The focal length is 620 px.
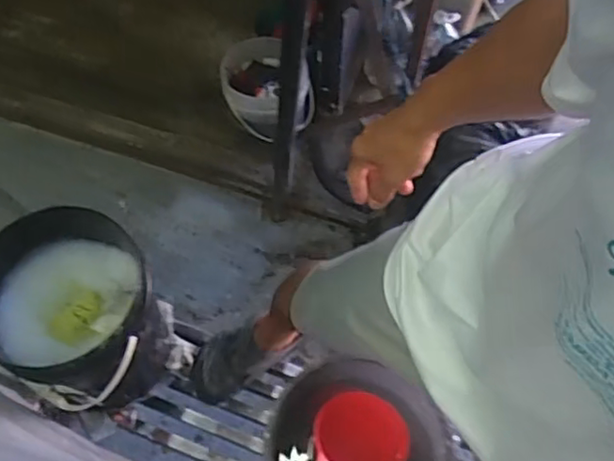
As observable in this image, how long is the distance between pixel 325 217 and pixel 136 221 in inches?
28.65

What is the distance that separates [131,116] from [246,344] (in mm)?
1696

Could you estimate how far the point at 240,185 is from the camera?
2443 millimetres

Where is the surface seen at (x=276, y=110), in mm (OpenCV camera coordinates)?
(-112, -443, 2299)

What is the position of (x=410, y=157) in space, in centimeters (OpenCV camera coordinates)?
(10.1, -7.1, 61.6)

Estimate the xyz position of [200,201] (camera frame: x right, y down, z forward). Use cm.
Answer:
(-41.5, -11.2, 241.3)

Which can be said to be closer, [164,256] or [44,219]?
[44,219]

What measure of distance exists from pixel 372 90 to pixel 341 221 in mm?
725

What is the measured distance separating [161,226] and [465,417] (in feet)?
6.32

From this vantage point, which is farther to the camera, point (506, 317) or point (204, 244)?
point (204, 244)

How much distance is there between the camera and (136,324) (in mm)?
1076

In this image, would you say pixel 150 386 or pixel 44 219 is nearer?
pixel 44 219

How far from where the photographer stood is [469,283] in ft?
1.87

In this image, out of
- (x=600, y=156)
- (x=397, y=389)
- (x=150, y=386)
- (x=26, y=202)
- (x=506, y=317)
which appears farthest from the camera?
(x=26, y=202)

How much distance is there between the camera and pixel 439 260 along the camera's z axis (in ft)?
1.90

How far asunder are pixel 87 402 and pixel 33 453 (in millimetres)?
268

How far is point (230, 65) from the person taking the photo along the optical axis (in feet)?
7.69

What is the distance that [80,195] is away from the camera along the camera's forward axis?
7.791ft

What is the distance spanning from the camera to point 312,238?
2.35 m

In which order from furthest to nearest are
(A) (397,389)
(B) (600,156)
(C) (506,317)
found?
(A) (397,389), (C) (506,317), (B) (600,156)

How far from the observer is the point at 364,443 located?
1040 millimetres

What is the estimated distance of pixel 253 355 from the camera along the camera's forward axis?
122.6 cm

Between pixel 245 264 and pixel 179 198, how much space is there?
0.39m
